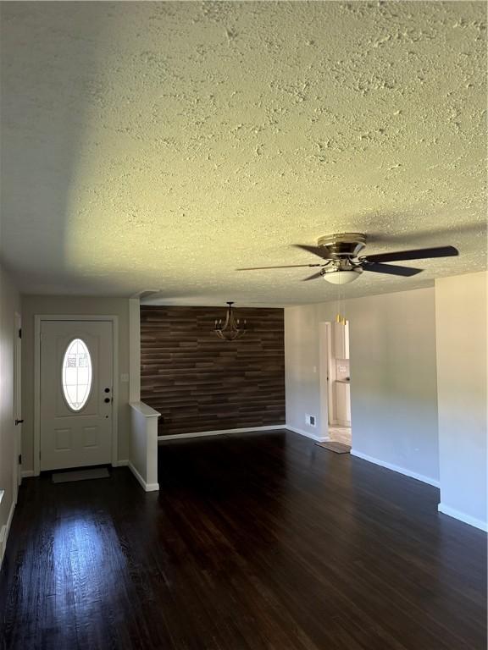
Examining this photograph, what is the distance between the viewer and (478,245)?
2.78 m

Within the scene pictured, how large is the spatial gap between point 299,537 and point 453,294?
106 inches

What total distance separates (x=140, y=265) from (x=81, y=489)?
3124mm

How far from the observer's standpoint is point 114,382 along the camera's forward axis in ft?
19.9

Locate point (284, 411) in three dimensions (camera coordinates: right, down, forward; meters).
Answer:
(0.80, 1.72, 8.60)

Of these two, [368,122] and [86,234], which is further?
[86,234]

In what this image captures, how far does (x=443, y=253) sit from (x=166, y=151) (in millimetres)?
1537

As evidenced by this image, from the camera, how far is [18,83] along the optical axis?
954mm

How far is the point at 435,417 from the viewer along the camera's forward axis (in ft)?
17.0

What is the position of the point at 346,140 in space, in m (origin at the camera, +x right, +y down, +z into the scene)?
(0.30, -0.54, 1.26)

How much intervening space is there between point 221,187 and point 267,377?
7031 mm

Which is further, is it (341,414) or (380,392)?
(341,414)

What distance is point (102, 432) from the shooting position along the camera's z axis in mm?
6012

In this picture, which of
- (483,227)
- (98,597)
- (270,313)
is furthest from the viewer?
(270,313)

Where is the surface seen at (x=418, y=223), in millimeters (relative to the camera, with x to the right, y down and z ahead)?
(874, -512, 2174)

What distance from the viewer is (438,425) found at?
468 cm

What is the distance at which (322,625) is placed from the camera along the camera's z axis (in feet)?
8.72

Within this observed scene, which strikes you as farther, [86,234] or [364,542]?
[364,542]

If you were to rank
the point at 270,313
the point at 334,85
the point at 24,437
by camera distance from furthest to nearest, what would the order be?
the point at 270,313 → the point at 24,437 → the point at 334,85

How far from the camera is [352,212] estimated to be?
6.49 ft

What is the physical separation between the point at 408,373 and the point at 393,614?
3258mm

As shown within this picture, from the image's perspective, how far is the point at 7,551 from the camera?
3.57 m

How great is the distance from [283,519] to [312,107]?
4.01 metres
